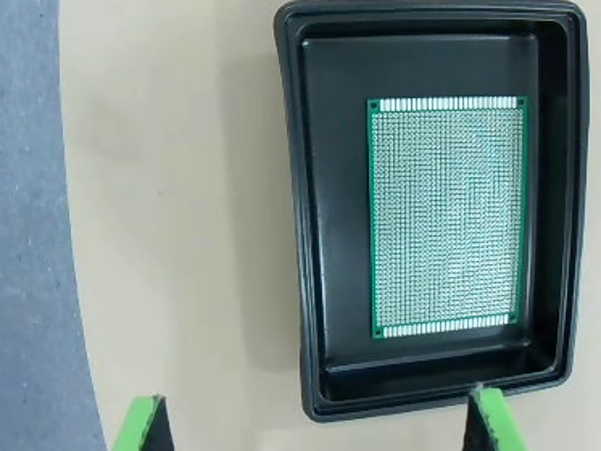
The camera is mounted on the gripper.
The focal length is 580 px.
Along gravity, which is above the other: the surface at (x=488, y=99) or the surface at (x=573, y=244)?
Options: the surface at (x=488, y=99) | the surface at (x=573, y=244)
the surface at (x=573, y=244)

